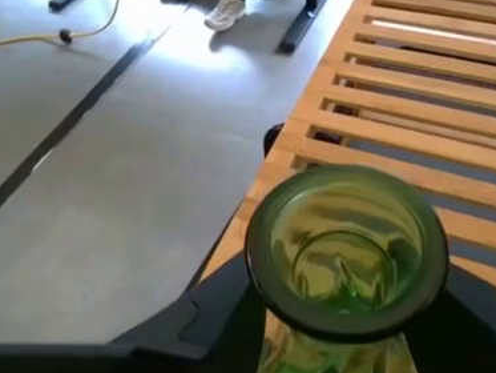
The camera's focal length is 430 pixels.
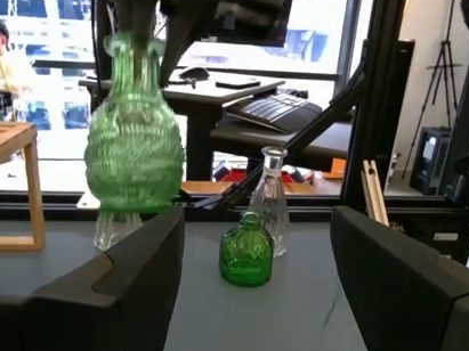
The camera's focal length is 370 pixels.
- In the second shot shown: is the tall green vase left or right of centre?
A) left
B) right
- A)
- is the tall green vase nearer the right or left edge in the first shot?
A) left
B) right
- B)
